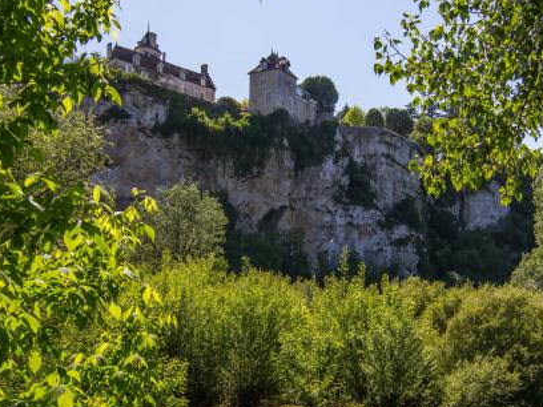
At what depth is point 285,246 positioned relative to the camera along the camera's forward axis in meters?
56.3

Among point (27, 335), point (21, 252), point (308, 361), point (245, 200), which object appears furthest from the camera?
point (245, 200)

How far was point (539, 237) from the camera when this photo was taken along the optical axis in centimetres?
3664

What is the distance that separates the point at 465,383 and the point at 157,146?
4116cm

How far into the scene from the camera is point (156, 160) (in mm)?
52353

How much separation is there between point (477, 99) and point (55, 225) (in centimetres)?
386

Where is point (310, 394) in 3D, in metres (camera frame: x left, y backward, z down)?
(-0.80, -13.83, 3.88)

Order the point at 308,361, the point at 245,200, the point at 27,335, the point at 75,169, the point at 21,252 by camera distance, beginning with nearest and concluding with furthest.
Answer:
the point at 21,252
the point at 27,335
the point at 308,361
the point at 75,169
the point at 245,200

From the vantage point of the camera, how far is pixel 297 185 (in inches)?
2372

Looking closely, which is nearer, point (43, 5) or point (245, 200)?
point (43, 5)

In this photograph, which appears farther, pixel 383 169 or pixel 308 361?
pixel 383 169

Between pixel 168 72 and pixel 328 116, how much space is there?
1581 centimetres

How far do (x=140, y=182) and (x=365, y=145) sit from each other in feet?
75.8

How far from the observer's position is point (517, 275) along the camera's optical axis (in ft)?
128

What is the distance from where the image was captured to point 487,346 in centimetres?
1488

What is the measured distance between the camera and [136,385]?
375 cm

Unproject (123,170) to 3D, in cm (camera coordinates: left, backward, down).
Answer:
(1078, -5114, -236)

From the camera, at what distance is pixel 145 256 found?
95.8ft

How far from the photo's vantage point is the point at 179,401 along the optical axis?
34.7ft

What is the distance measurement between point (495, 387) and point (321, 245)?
4617 cm

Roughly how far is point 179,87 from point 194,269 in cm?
5097

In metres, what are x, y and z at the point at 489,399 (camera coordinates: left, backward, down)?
(-4.51, -13.85, 4.07)

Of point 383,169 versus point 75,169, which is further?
point 383,169
